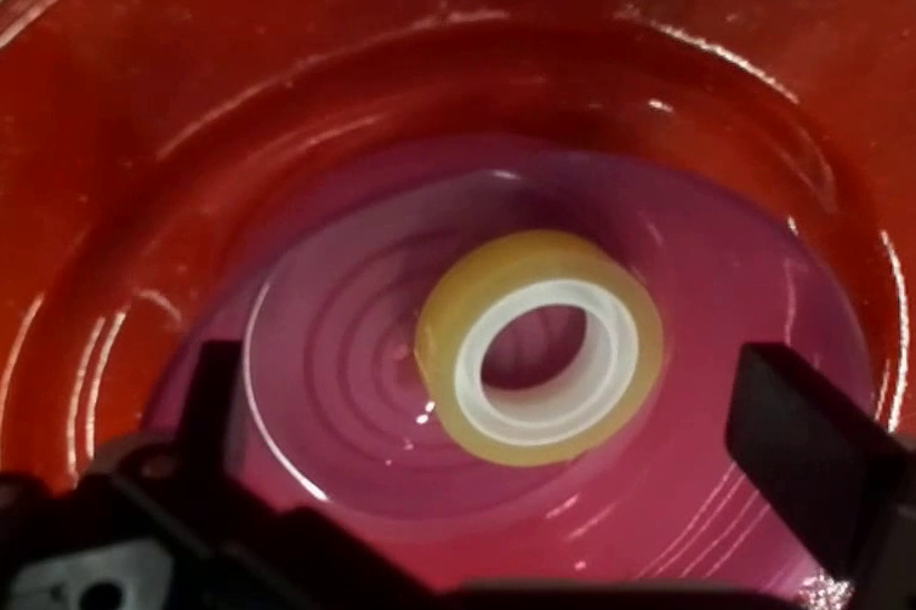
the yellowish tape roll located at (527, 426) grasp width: 4.6 cm
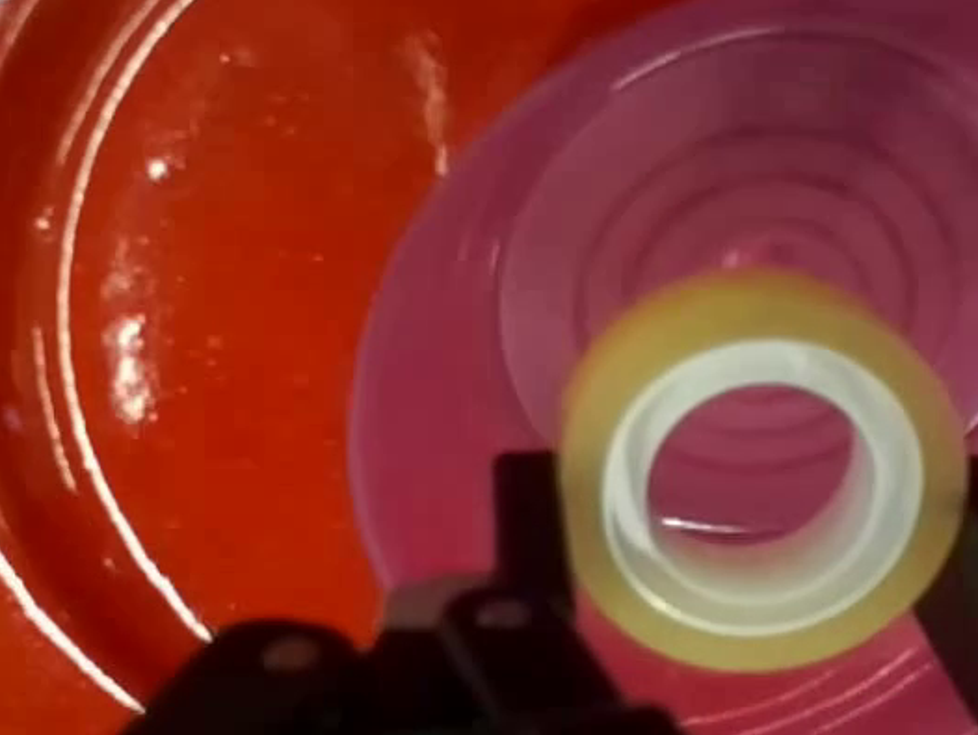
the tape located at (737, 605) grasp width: 4.6 cm
